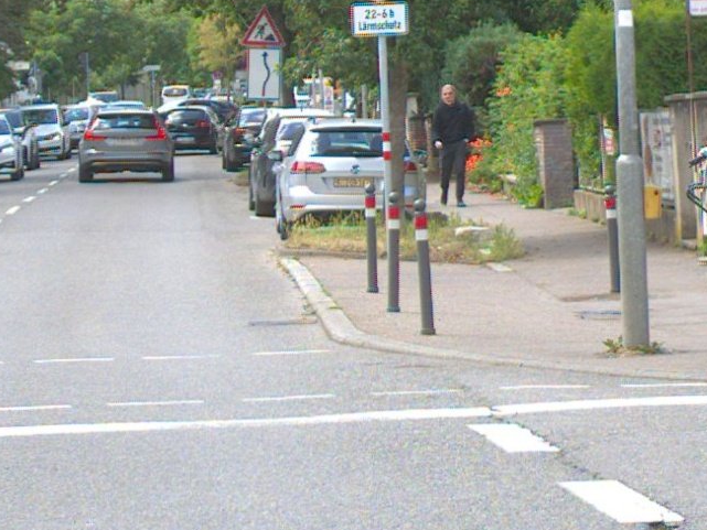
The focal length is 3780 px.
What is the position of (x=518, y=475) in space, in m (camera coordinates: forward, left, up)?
(15.83, -0.69, -0.88)

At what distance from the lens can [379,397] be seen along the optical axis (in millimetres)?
20735

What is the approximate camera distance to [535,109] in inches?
2456

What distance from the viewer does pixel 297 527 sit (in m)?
14.1

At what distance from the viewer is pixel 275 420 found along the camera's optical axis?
1919cm

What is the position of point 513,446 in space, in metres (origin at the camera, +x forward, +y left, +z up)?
(17.23, -0.73, -0.82)

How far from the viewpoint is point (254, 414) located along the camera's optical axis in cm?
1954

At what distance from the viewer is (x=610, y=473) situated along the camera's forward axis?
15764 mm

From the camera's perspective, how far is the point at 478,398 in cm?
2047

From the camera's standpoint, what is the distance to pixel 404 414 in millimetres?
19329

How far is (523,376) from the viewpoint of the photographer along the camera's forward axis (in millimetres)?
21921

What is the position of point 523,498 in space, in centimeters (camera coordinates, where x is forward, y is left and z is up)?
(1497, -67, -92)
